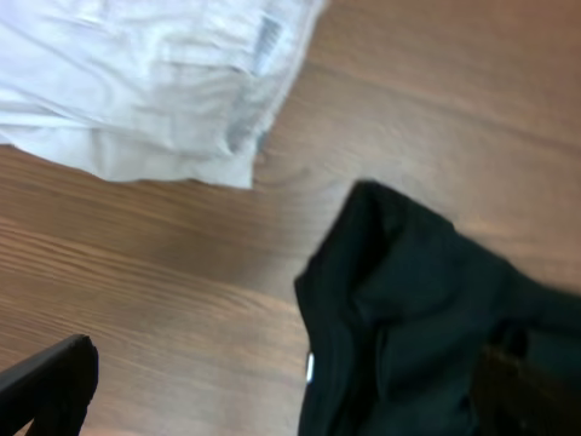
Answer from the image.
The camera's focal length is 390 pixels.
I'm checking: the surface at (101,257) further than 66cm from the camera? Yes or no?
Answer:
No.
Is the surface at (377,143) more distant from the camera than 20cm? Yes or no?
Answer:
Yes.
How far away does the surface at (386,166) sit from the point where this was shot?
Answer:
36.0cm.
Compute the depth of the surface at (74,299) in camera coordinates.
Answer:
35.2cm.
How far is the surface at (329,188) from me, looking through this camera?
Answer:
35.8cm.
